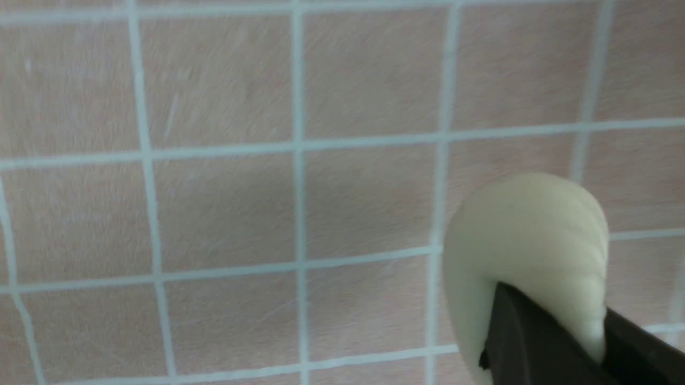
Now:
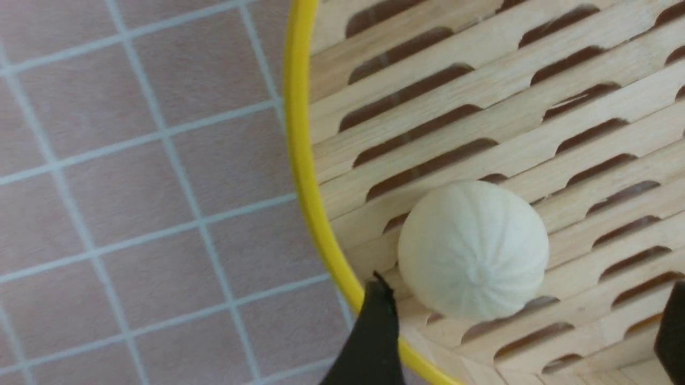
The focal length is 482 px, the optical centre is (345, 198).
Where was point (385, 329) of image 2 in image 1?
on the gripper
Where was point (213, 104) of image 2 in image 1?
out of view
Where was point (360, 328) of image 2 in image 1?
on the gripper
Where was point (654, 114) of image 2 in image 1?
out of view
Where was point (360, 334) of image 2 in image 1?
on the gripper
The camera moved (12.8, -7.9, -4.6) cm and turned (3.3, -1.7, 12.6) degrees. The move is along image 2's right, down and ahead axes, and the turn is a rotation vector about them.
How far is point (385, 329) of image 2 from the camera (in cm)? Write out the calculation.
In image 1: it moves with the camera, so can't triangulate
Depth ~ 9.5 cm
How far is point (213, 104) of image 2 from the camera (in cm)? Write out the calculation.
In image 1: out of view, so can't triangulate
Depth ~ 19.7 cm
